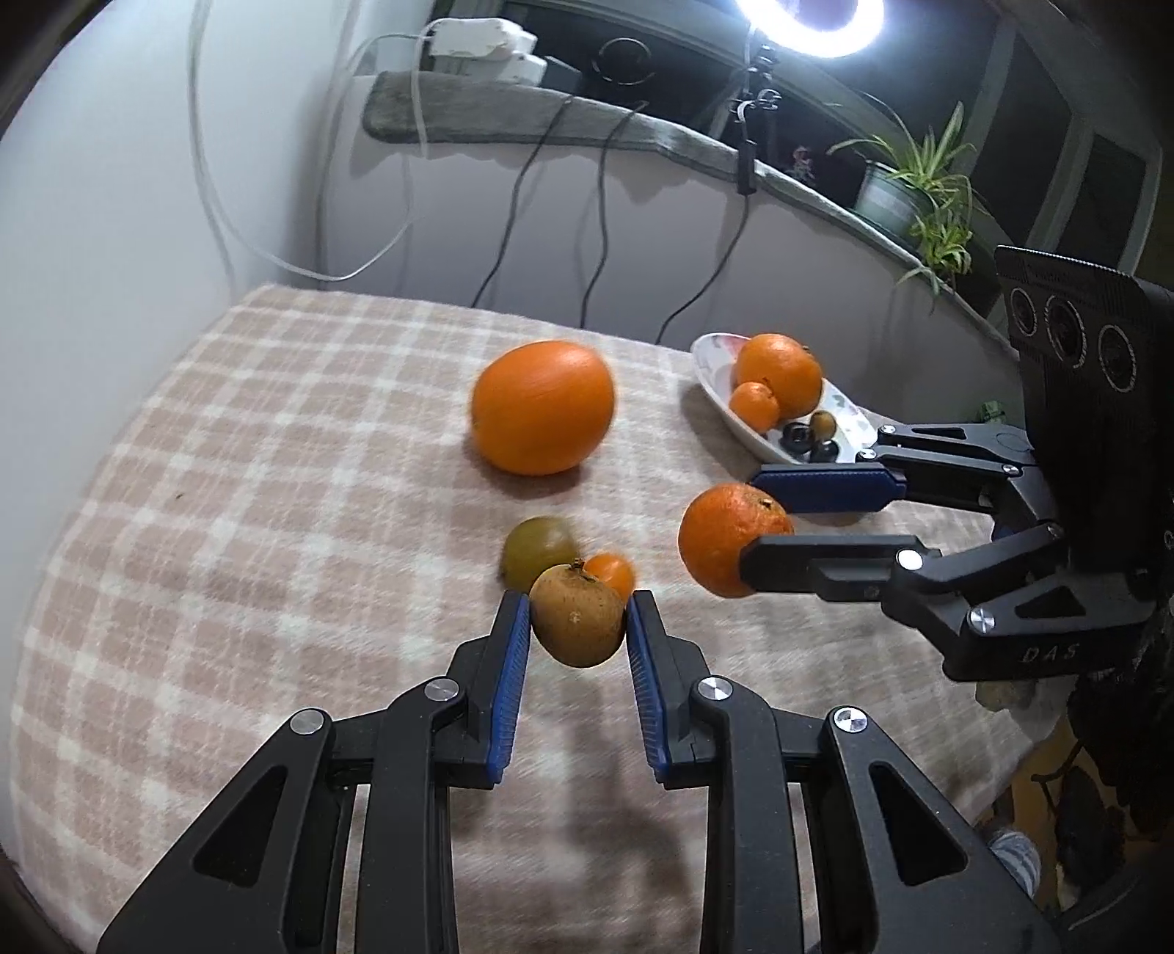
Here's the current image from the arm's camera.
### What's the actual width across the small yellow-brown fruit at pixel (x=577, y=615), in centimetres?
2.9 centimetres.

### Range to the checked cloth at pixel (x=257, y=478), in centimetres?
17.3 centimetres.

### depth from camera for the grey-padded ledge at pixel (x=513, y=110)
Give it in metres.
0.330 metres.

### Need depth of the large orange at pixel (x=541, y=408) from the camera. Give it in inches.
7.6 inches.

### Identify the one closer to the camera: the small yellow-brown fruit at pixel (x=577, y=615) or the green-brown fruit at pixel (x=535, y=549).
The small yellow-brown fruit.

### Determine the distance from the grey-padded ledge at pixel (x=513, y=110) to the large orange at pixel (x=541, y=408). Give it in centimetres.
37.3 centimetres.

